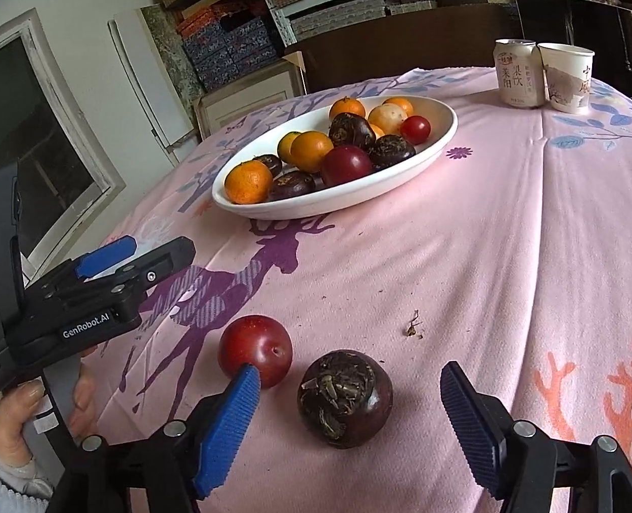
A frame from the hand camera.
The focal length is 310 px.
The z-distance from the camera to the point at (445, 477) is 0.091 metres.
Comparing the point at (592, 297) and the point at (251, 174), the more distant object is the point at (251, 174).
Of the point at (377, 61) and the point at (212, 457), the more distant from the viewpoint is the point at (377, 61).
